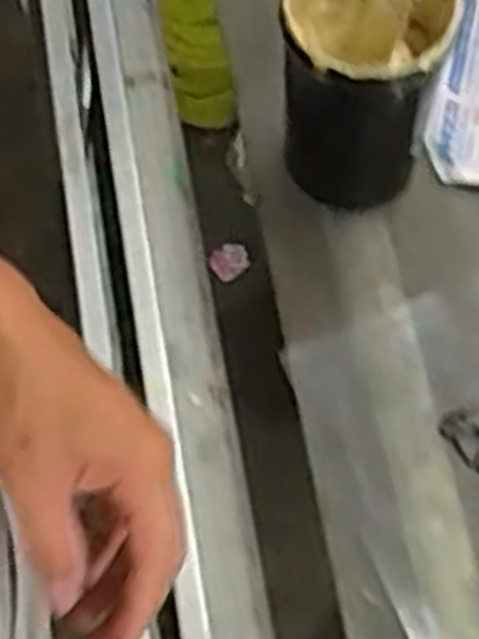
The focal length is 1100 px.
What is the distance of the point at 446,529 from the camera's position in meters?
0.661

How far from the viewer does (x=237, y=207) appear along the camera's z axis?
152.8 cm

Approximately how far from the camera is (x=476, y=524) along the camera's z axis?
662mm

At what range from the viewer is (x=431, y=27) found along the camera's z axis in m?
0.645

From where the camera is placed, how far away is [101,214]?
731 mm

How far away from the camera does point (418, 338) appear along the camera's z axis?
2.299 ft

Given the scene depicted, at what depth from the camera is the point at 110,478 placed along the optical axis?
17.90 inches

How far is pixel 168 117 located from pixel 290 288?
0.156 m

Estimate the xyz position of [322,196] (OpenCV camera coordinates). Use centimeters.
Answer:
(5.7, -8.4, 74.1)

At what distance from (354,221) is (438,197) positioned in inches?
2.46

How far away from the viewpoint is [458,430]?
0.679m

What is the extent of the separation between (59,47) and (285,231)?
8.18 inches

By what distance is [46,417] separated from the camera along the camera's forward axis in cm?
45.2

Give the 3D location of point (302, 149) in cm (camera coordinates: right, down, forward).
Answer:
(4.3, -11.5, 73.6)

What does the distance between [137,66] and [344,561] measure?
368 millimetres

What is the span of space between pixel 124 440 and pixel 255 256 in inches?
41.01

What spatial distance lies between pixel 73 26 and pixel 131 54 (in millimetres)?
50

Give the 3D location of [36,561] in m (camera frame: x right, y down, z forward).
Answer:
(-0.084, 0.100, 0.466)
